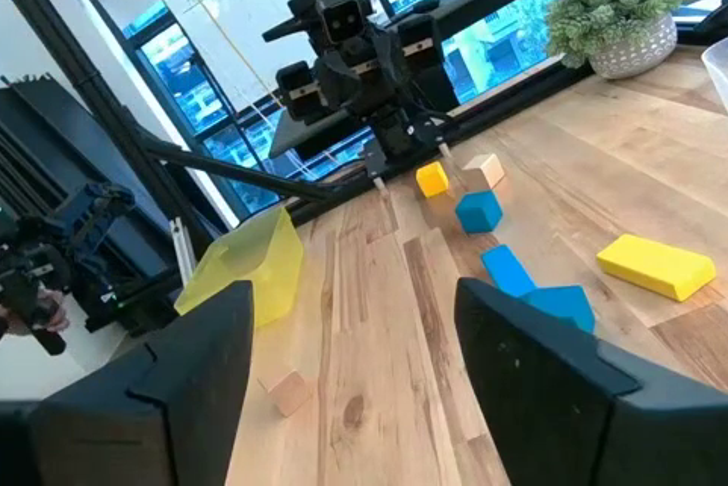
[request] For a time-of-flight sensor at the lens, would the yellow block @ (656, 265) or the plain wood block @ (483, 174) return its echo earlier? Answer the yellow block @ (656, 265) or the plain wood block @ (483, 174).
[reply] the yellow block
[request] Suppose the image were accidentally flipped horizontally. Would the yellow block @ (656, 265) then show up to the right or left of the yellow cube @ (430, 174)?
[reply] left
[request] Working rightmost-first in the camera view, which should be grasped before the other, the plain wood block @ (483, 174) or the yellow block @ (656, 265)?
[reply] the yellow block
